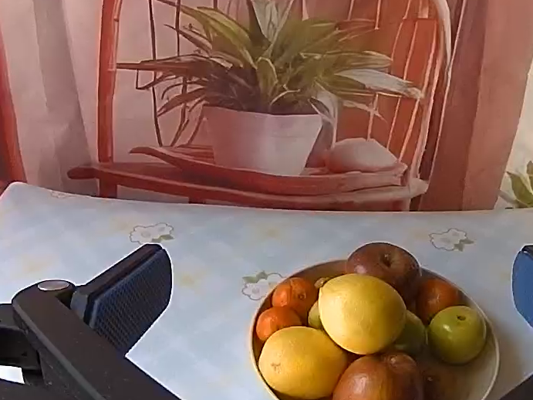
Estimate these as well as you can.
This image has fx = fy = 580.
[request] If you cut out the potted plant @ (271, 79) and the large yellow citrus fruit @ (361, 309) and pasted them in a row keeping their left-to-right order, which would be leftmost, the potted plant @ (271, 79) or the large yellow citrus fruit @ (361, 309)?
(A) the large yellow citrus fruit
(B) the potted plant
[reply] (B)
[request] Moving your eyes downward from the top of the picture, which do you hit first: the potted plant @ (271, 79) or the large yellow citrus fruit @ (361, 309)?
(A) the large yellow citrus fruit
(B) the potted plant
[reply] (B)
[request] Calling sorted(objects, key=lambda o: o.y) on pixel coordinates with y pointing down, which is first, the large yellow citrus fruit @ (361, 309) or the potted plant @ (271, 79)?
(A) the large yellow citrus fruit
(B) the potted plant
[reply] (B)
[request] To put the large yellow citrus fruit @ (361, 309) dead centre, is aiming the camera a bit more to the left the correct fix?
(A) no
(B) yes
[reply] (A)
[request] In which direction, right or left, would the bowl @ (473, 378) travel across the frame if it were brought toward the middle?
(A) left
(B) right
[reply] (A)
